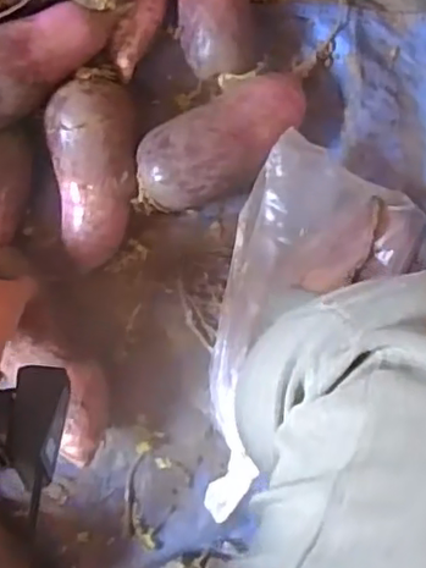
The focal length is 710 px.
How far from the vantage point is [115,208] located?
2.027 feet

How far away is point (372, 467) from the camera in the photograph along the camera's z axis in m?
0.223

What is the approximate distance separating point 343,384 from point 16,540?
48.5 cm

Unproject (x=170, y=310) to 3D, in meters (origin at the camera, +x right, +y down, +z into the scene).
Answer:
(-0.039, 0.022, 0.663)

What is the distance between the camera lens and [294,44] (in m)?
0.635

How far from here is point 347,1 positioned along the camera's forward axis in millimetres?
628

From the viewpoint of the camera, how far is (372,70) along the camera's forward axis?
638mm

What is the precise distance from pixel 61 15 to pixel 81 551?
0.473 m

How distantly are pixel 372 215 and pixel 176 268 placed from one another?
0.183 m

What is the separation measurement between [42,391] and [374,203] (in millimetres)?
323

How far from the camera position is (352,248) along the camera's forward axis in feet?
1.988

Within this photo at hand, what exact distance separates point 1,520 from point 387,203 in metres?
0.426

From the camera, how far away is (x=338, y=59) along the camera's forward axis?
0.633 metres

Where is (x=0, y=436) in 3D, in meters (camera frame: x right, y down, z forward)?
(-0.125, 0.088, 0.439)

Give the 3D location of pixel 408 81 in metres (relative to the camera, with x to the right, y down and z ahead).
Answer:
(0.181, -0.188, 0.640)

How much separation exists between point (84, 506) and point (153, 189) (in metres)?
0.295

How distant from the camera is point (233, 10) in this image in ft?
1.934

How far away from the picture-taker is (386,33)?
0.636 meters
